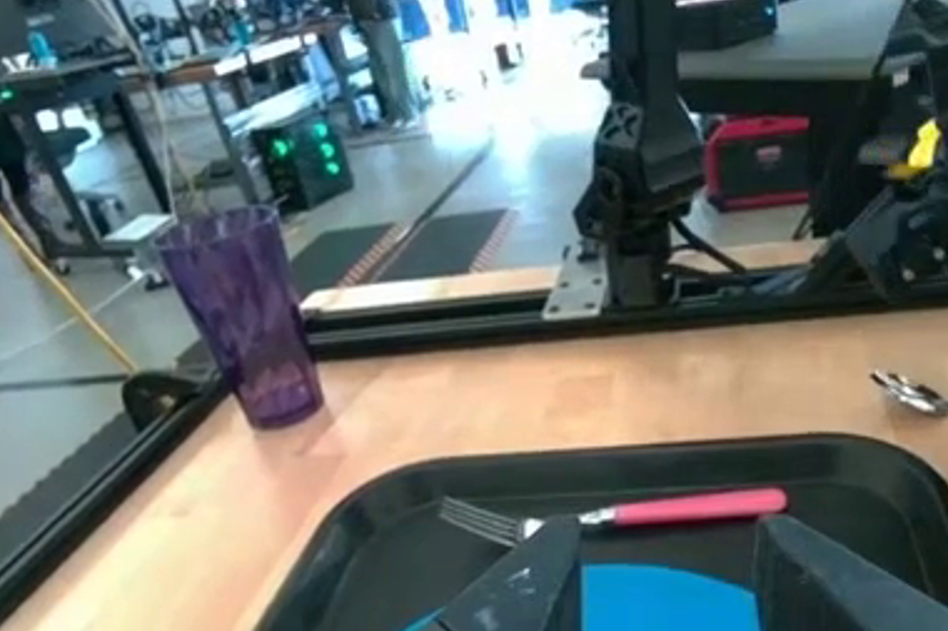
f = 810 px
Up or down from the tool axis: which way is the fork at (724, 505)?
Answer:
down
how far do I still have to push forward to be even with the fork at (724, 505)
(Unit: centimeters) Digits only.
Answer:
31.9
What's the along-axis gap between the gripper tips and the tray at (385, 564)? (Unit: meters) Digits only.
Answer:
0.319
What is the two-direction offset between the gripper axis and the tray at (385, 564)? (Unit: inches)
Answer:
left 5.3 and down 7.3
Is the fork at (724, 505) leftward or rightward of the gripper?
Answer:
right
